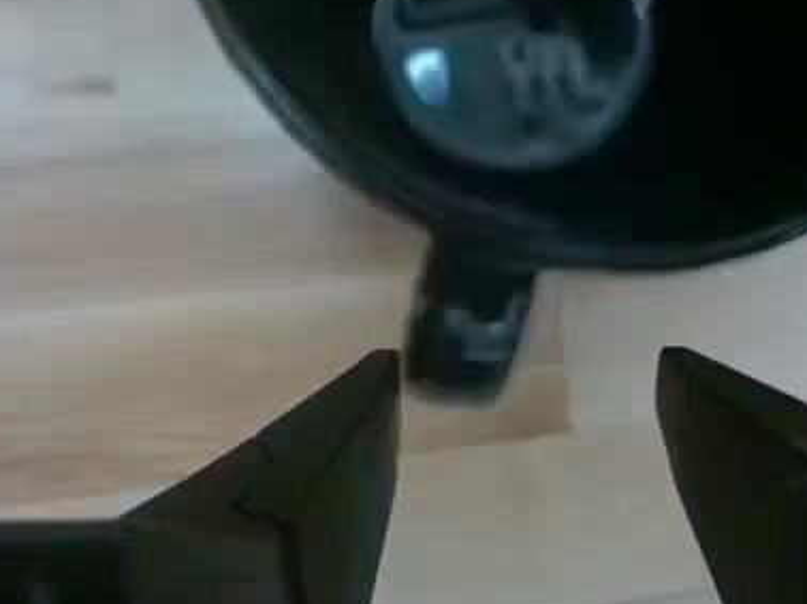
If a robot misplaced the handle onto the black mug's location, which direction in the image fixes it, right or left?
Answer: left
If the gripper closed right now aiming at the black mug, on which side of the gripper, from the camera's view, would the black mug be left behind, right or left?
Answer: right
